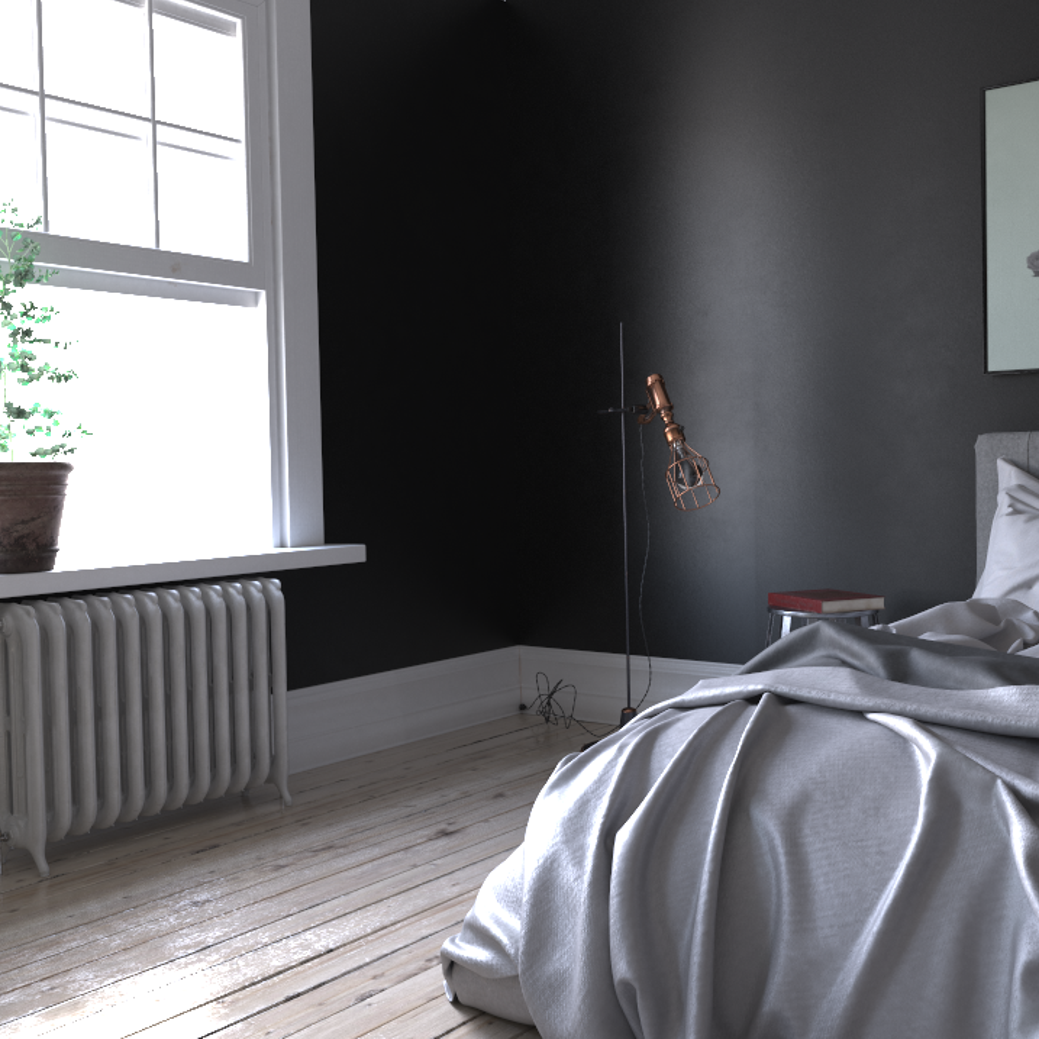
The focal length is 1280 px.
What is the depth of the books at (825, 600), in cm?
472.3
